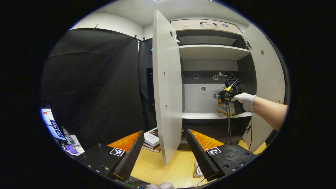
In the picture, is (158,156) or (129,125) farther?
(129,125)

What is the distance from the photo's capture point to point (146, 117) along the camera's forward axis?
104.8 centimetres

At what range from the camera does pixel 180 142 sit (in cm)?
43.4

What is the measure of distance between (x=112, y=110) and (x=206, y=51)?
0.994m

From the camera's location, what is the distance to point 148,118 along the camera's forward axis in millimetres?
1045

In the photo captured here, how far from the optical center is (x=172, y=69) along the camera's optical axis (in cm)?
26.5

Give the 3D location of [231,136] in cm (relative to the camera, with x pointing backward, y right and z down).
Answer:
(-38.3, 43.5, 31.6)

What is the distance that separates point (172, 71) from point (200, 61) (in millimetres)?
453

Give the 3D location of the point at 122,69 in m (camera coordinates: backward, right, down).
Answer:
(-0.785, -0.495, -0.322)

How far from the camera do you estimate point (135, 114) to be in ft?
3.053

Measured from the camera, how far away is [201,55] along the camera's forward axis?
0.494m

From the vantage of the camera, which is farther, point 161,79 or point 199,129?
point 199,129

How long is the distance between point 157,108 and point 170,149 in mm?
212

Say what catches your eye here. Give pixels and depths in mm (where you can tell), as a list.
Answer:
- floor [162,168]
- books [152,139]: 532 mm
- shoe cabinet [210,52]: 426 mm

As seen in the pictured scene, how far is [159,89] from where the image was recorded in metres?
0.178

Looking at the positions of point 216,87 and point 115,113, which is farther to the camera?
point 115,113

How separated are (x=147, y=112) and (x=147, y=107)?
7.2 centimetres

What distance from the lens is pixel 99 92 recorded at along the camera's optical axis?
2.013 ft
